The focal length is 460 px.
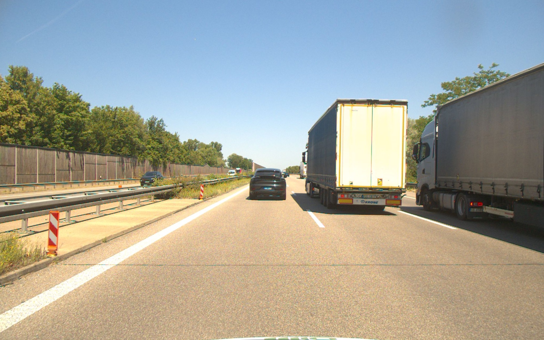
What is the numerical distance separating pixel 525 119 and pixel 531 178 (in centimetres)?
149

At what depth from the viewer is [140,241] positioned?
9671 millimetres

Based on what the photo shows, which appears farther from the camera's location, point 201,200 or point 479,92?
point 201,200

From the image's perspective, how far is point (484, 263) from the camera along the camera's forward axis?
25.4ft

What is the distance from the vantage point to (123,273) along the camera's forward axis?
6.69m

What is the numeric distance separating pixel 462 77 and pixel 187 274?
40184mm

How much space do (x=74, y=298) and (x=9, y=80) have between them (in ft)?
180

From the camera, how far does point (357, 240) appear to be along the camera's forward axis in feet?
33.0

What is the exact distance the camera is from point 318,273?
269 inches

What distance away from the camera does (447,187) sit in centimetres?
1732

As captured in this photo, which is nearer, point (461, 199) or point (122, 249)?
point (122, 249)

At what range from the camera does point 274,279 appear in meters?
6.36

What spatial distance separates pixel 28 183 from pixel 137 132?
33717mm

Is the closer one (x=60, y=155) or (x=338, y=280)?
(x=338, y=280)

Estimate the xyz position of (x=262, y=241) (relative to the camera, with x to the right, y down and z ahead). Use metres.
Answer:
(-0.29, 1.51, 9.80)

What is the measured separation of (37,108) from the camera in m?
49.0

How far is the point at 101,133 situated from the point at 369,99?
60.2m

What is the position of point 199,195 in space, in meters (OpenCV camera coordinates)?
(-3.81, 1.33, 22.60)

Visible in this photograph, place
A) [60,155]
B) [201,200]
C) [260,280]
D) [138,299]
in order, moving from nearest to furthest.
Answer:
[138,299] < [260,280] < [201,200] < [60,155]

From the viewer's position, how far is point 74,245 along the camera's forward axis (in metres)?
8.32

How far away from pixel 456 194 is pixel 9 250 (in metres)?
14.1

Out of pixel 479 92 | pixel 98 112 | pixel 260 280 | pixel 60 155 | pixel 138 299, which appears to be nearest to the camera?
pixel 138 299

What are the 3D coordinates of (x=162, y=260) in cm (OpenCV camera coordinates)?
(-193, 150, 772)
